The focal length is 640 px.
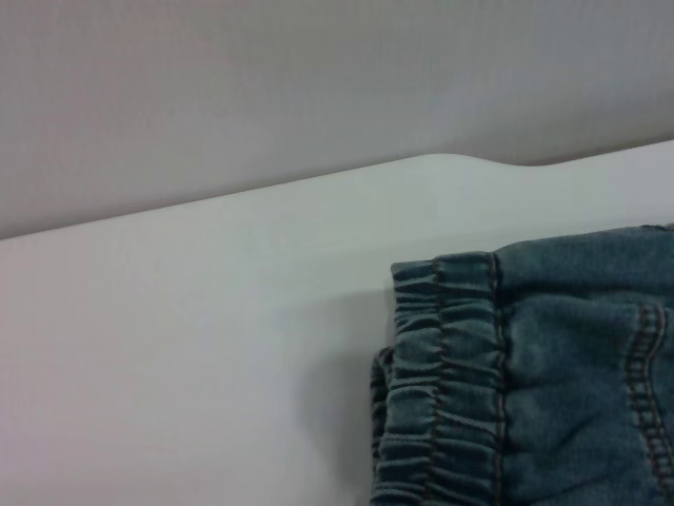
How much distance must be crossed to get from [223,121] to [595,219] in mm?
181

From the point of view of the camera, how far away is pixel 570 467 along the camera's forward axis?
21.9 centimetres

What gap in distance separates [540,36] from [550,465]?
18.5cm

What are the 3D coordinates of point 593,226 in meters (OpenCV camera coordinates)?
(0.125, -0.014, 0.306)

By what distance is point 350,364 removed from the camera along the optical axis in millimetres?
274

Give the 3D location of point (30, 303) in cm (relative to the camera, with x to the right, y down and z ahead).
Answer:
(-14.4, 2.3, 31.2)

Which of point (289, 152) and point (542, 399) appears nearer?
point (542, 399)

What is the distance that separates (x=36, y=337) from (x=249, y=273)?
0.102 metres

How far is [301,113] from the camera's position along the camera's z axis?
301mm

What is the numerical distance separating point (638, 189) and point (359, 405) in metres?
0.175

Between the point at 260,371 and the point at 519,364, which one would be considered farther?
the point at 260,371

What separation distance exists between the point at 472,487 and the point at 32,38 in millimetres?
227

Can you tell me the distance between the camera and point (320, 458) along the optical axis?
0.253m

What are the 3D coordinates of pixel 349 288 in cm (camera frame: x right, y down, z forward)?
(0.9, 1.5, 29.6)

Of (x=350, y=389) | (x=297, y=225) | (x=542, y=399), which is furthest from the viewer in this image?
(x=297, y=225)

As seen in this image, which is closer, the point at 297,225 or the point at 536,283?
the point at 536,283

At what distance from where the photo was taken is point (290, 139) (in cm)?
31.5

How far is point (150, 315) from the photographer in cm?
30.0

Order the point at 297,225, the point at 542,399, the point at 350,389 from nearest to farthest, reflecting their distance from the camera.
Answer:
the point at 542,399 < the point at 350,389 < the point at 297,225

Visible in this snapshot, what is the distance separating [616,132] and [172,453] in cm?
28.3

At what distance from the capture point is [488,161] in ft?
1.095

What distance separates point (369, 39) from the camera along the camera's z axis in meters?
0.273

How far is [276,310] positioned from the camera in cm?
29.4
